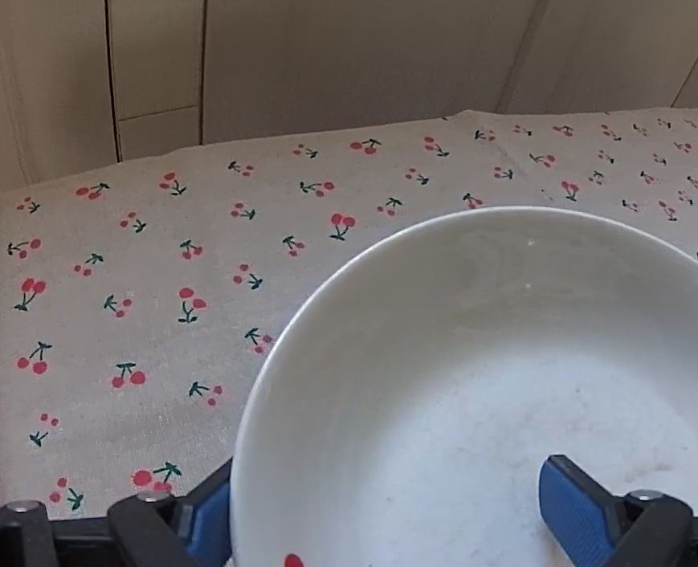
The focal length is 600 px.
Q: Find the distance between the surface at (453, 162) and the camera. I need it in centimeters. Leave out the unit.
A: 34.0
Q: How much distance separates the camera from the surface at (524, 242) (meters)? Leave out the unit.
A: 0.176
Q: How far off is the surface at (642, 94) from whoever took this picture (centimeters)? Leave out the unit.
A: 82.1
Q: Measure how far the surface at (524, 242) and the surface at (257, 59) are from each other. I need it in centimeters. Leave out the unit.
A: 44.4
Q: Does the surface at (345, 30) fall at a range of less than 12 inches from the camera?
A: No
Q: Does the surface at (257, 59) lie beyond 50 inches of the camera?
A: No
